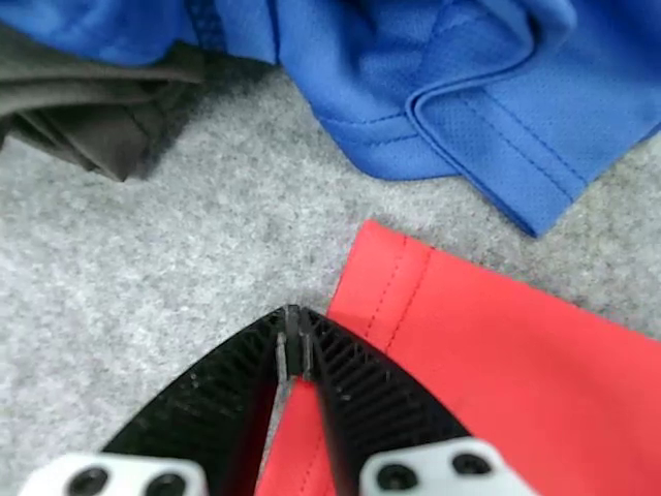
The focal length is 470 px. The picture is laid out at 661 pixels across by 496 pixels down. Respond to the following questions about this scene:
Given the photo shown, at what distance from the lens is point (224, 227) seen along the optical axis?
0.407 feet

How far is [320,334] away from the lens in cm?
11.5

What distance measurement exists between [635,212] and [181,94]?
0.12m

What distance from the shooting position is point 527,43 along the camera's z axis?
0.09 meters

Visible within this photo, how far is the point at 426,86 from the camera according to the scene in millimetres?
106

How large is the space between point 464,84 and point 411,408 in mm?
68

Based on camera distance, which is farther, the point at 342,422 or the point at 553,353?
the point at 553,353

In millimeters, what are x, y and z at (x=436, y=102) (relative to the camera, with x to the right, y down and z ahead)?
(29, -34, 115)

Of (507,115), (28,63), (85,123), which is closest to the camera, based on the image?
(28,63)

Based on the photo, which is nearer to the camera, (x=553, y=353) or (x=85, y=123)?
(x=85, y=123)

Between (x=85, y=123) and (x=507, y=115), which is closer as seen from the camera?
(x=85, y=123)

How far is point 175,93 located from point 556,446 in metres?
0.13

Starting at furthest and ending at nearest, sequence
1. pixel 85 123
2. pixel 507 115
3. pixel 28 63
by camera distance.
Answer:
pixel 507 115 → pixel 85 123 → pixel 28 63

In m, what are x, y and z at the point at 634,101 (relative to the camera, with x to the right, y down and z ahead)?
(0.078, -0.035, 0.116)

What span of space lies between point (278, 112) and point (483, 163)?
5.4 cm

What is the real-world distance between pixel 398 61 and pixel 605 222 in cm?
7.1

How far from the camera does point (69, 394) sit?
0.13m

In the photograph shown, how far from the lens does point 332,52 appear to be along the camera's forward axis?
3.90 inches

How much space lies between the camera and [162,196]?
12.3 cm

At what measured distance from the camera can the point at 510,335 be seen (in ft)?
0.39

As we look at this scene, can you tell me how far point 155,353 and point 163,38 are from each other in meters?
0.08

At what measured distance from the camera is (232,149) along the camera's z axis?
121 mm

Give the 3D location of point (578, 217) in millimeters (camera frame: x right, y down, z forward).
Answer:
(70, -7, 127)
